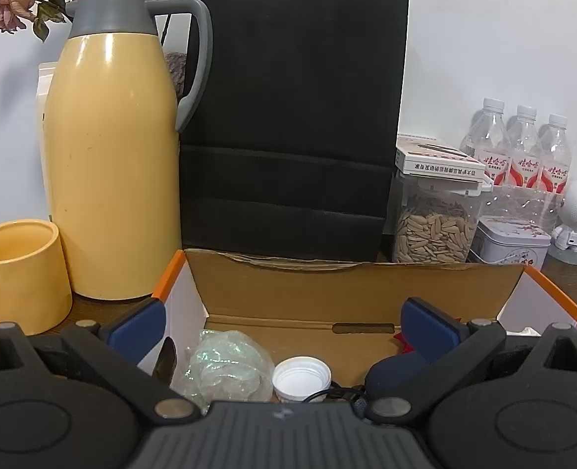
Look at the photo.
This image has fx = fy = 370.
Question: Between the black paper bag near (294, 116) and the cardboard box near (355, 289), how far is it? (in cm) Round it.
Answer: I get 21 centimeters.

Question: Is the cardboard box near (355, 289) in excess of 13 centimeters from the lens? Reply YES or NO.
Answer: YES

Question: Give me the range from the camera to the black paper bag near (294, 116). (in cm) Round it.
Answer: Approximately 41 centimeters.

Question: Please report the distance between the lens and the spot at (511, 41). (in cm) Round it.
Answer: That's 43 centimeters.

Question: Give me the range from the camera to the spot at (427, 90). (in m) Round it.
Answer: Roughly 0.48 meters from the viewpoint.

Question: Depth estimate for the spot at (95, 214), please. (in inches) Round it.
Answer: I'd say 12 inches.

